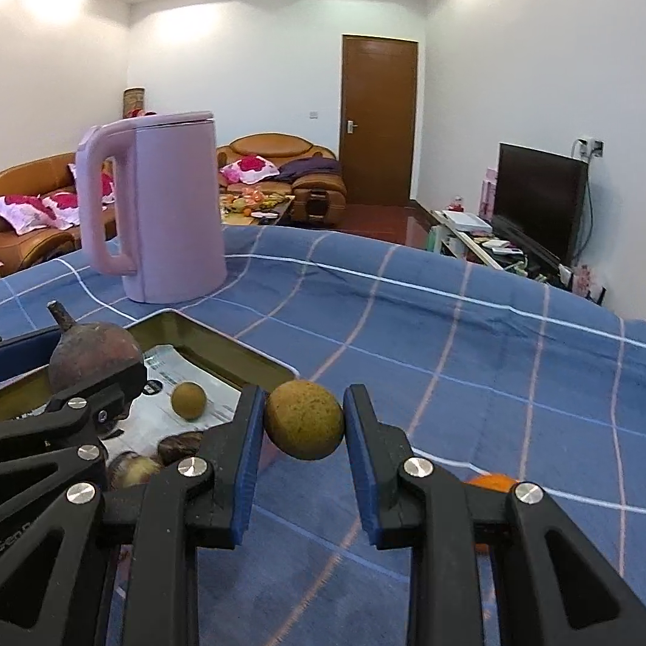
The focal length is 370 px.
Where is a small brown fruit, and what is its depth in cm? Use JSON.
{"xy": [188, 402], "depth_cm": 24.4}
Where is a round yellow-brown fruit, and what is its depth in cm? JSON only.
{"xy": [304, 420], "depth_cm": 10.7}
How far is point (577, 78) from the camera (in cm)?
114.2
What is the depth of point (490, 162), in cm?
223.4
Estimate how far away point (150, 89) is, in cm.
375.7
